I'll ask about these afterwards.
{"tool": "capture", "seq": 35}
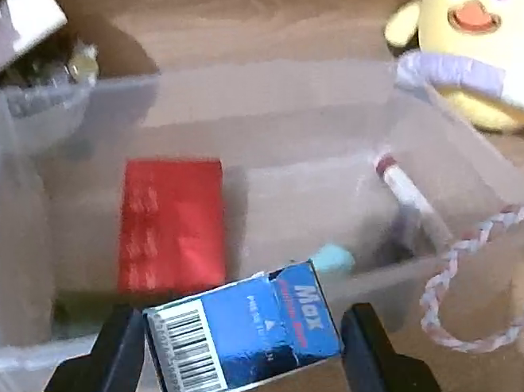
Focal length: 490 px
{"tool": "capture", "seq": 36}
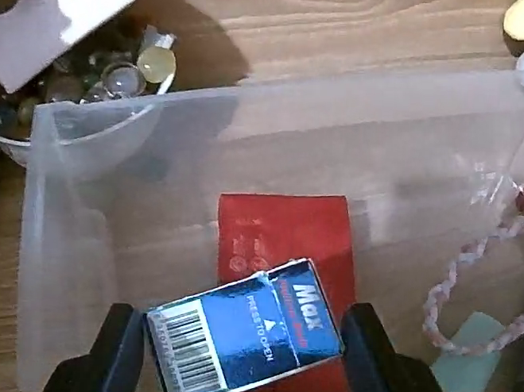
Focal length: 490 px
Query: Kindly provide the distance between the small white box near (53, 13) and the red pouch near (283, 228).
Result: 13.5 cm.
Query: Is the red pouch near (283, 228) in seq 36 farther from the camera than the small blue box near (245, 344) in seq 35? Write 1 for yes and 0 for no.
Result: 1
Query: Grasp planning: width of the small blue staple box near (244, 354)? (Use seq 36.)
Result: 2.8 cm.
